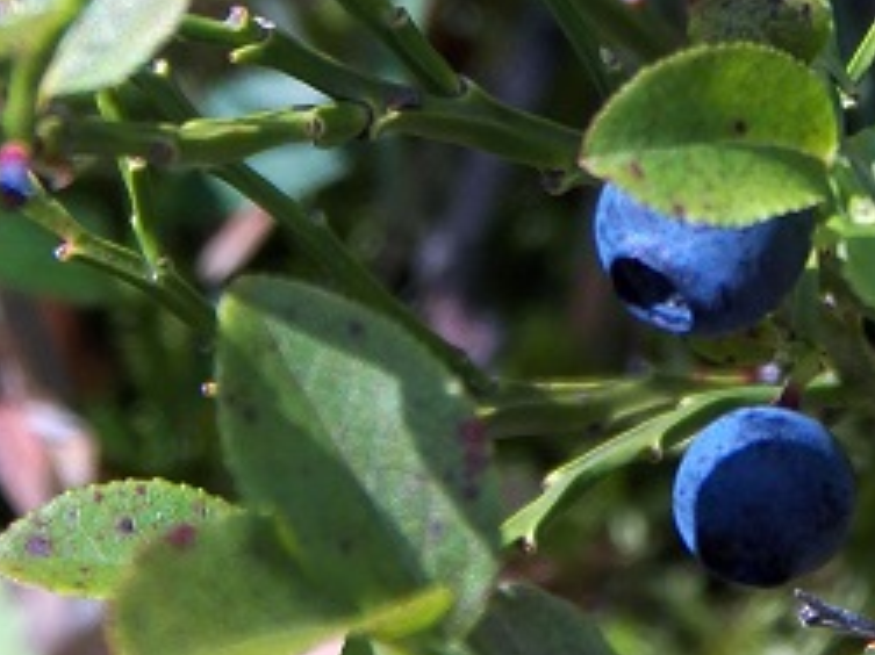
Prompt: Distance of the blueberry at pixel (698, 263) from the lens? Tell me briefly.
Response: 0.164 m.

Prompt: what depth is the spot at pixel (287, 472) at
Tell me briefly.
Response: I'd say 0.153 m.

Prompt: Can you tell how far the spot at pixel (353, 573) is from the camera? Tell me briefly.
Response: About 0.154 m from the camera.

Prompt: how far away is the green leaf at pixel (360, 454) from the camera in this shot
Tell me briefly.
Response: Roughly 0.155 m from the viewpoint.

